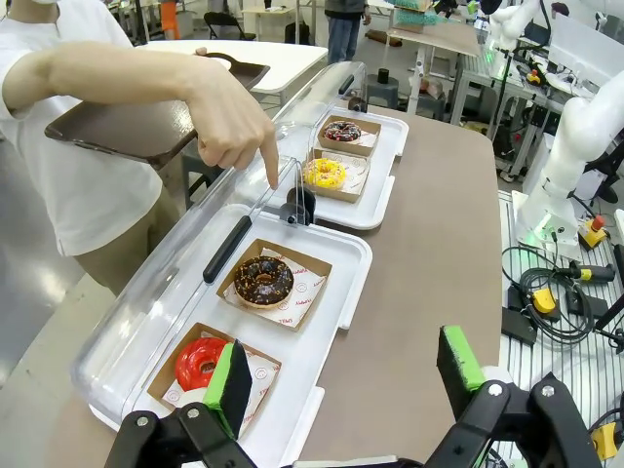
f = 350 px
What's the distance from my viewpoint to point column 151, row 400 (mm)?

about 404 millimetres

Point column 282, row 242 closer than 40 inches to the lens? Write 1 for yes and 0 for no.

1

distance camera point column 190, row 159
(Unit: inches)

about 66.6 inches

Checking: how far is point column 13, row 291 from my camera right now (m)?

about 1.493 metres

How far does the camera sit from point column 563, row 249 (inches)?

about 32.1 inches

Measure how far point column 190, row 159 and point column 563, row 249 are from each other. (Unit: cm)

about 163.7 centimetres

